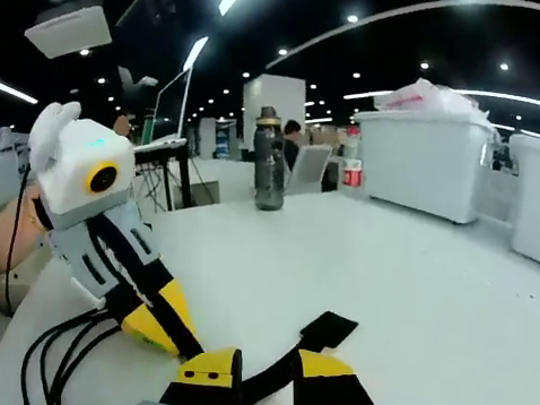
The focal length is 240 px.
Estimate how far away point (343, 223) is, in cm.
47.8
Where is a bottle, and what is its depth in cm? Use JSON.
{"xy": [268, 134], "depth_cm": 51.1}
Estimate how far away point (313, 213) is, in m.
0.553
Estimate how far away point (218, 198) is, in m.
2.048
